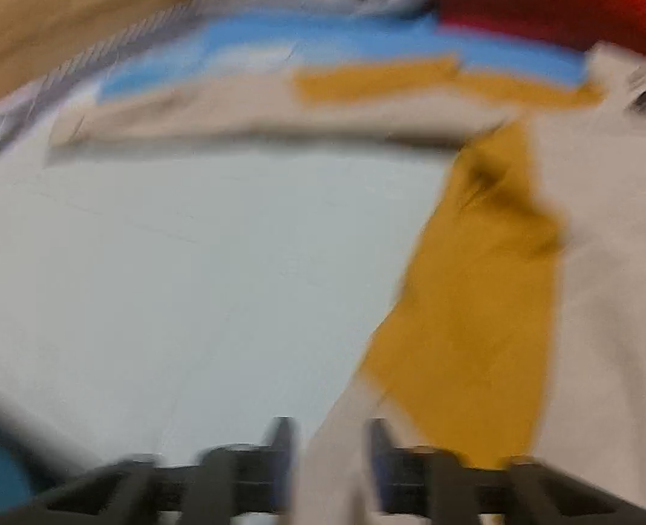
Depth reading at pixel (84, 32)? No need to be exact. approximately 78 centimeters
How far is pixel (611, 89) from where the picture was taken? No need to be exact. approximately 53 centimeters
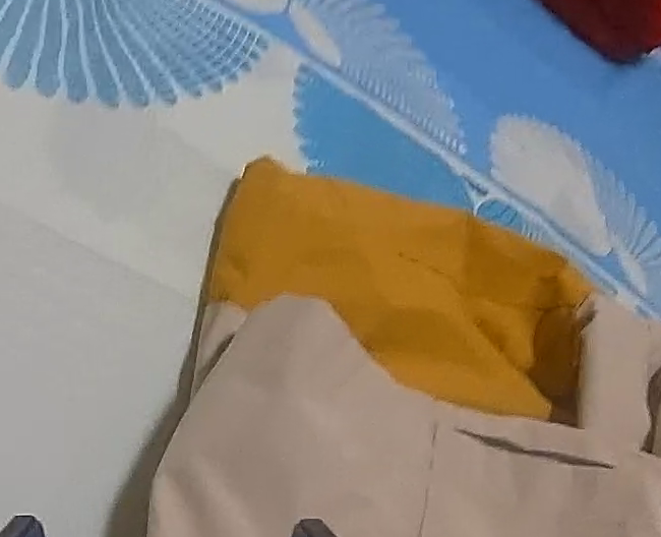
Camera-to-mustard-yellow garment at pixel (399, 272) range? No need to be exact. approximately 34 centimeters
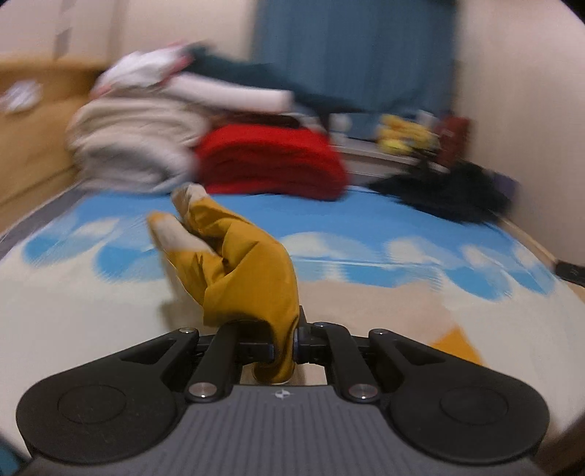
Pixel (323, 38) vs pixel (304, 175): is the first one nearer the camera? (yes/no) no
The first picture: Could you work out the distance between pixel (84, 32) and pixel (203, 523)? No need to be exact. approximately 102 centimeters
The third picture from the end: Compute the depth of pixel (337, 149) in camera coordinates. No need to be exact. approximately 44 centimeters
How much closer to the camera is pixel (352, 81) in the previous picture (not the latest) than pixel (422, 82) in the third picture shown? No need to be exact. 136 centimeters
